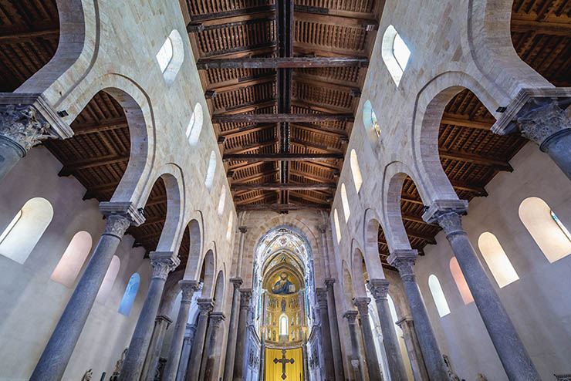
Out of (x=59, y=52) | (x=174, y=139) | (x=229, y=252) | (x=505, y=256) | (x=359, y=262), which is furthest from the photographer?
(x=229, y=252)

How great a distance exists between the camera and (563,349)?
296 inches

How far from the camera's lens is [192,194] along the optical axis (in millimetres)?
9289

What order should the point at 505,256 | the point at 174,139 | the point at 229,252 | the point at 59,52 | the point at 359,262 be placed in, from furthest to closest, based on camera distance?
1. the point at 229,252
2. the point at 359,262
3. the point at 505,256
4. the point at 174,139
5. the point at 59,52

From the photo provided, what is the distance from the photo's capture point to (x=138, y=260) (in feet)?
46.7

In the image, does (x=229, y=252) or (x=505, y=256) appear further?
(x=229, y=252)

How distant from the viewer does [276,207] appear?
17109mm

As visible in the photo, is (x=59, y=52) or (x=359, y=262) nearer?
(x=59, y=52)

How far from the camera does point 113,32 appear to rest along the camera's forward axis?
528 centimetres

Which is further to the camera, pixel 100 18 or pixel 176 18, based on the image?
pixel 176 18

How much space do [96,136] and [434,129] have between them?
30.3 ft

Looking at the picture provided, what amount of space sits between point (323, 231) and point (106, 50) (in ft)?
47.0

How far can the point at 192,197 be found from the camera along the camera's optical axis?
9281 millimetres

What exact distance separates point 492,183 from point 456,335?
6.86 m

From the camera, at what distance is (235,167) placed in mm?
14977

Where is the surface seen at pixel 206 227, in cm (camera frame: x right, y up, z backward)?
(-304, -141, -1083)

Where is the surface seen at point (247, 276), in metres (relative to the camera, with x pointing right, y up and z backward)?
(-2.15, -4.84, -15.85)

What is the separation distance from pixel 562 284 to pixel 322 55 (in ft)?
33.4

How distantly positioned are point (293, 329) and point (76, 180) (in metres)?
31.2

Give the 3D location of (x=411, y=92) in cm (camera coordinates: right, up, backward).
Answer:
(301, 233, -672)

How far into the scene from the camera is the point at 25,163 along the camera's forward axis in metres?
8.16

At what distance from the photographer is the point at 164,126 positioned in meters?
7.30

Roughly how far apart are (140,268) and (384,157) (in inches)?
511
